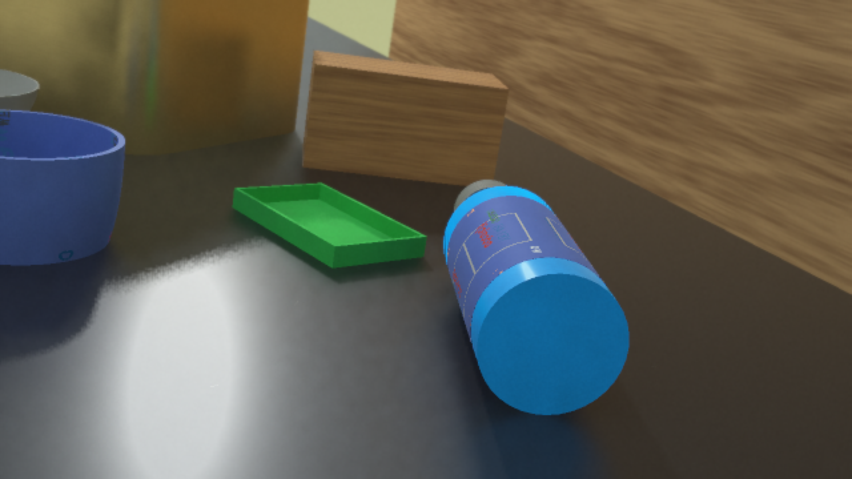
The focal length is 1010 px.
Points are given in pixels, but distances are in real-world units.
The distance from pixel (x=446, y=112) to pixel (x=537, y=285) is 28.5cm.
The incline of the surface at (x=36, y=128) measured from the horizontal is 89°.
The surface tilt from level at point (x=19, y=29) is 90°.
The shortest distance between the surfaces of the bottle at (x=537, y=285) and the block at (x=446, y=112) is 13.7cm.
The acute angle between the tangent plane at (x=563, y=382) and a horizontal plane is 90°.
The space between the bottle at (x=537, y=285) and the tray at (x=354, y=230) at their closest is 1.4cm.
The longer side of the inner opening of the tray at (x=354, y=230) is 8.2cm.
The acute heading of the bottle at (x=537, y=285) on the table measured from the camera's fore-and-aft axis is 8°.
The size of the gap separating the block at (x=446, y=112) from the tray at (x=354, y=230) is 6.6cm.
